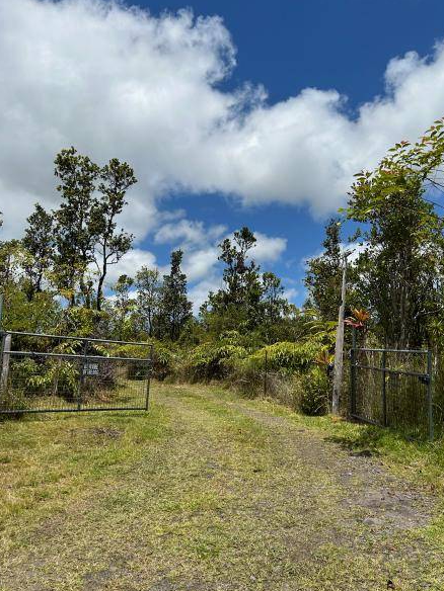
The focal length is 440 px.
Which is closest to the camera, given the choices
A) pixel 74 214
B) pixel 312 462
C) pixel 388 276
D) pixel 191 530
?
pixel 191 530

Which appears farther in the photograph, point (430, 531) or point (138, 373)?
point (138, 373)

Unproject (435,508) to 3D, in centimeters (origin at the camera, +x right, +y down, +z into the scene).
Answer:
(218, 218, 454)

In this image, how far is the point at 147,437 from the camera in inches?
297

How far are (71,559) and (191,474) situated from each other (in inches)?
94.6

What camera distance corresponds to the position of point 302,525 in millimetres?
4057

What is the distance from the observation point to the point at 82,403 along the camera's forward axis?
1023cm

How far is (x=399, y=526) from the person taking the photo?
4094 mm

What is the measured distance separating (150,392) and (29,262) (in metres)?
6.16

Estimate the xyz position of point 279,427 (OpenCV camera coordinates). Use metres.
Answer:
(1.20, 2.76, 9.26)

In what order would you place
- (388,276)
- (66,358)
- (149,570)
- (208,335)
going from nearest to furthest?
(149,570) → (66,358) → (388,276) → (208,335)

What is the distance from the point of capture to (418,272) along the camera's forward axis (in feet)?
46.4

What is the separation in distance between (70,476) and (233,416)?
5.55m

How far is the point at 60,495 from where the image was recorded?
15.4ft

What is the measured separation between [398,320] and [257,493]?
1080 cm

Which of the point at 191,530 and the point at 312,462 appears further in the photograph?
the point at 312,462

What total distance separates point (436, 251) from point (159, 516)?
10.7m

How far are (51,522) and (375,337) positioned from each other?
1152 centimetres

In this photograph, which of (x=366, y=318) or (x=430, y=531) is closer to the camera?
(x=430, y=531)

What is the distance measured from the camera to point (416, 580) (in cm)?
311

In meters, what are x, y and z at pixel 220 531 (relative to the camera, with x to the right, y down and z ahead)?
(-0.01, 2.06, 3.87)

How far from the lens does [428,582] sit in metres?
3.09

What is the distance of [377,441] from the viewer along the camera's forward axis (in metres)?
7.40
